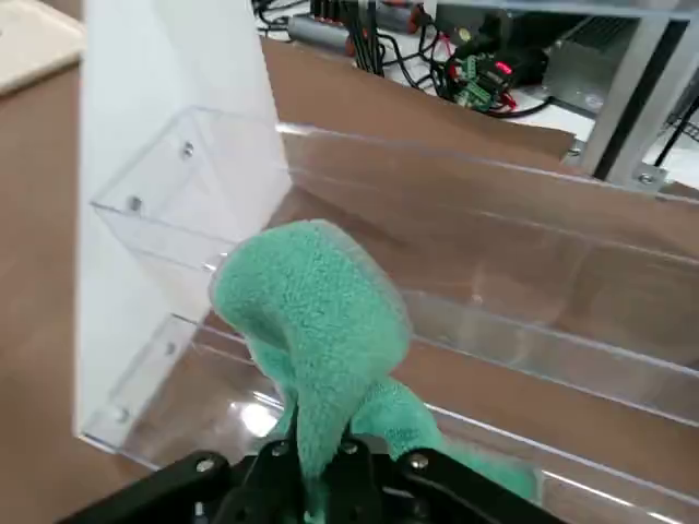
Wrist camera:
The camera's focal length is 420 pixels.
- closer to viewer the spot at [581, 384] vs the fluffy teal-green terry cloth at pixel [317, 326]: the fluffy teal-green terry cloth at pixel [317, 326]
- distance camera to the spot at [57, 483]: 233 millimeters
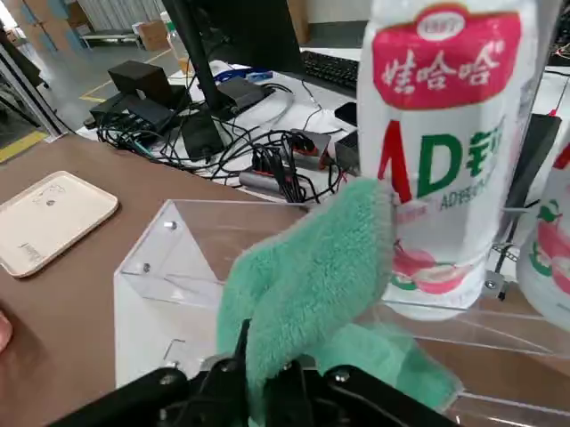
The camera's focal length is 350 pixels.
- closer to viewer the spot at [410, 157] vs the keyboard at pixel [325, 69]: the spot at [410, 157]
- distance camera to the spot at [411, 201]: 140 millimeters
